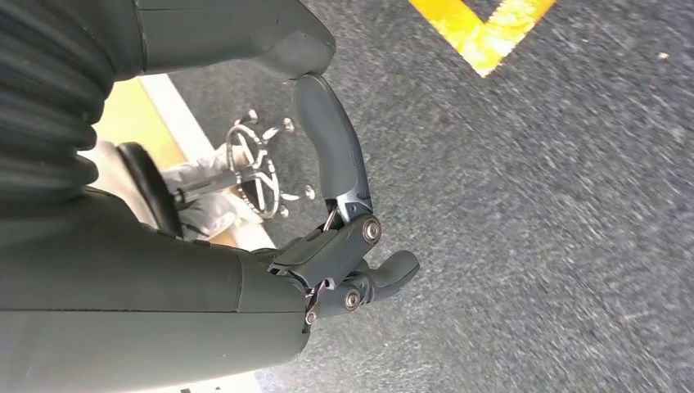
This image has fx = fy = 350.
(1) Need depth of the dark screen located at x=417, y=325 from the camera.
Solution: The camera can't see the dark screen from here.
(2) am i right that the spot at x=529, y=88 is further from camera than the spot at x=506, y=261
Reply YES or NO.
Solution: NO.
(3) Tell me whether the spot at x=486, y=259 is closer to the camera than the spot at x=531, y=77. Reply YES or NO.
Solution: NO.
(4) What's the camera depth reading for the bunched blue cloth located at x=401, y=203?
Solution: There isn't a bunched blue cloth in this view.
